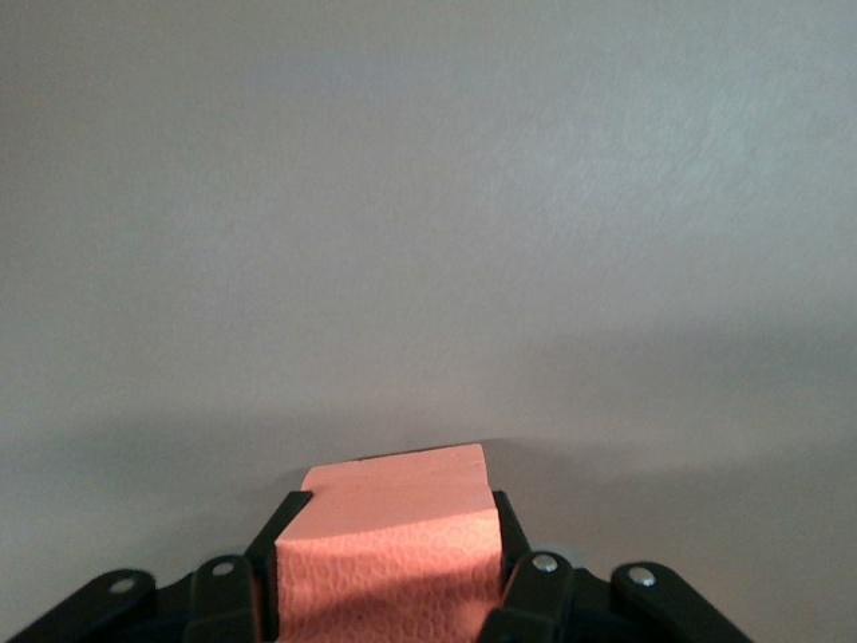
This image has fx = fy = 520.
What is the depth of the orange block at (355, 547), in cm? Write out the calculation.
True size: about 4.9 cm
Endpoints: (277, 551), (500, 542)
Apparent size = sqrt((500 - 277)^2 + (551 - 542)^2) = 223 px
Depth = focal length * true size / apparent size = 520 * 4.9 / 223 = 11.4 cm
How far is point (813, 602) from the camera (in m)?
0.196
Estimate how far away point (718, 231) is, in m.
0.190
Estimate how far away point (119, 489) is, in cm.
20.4
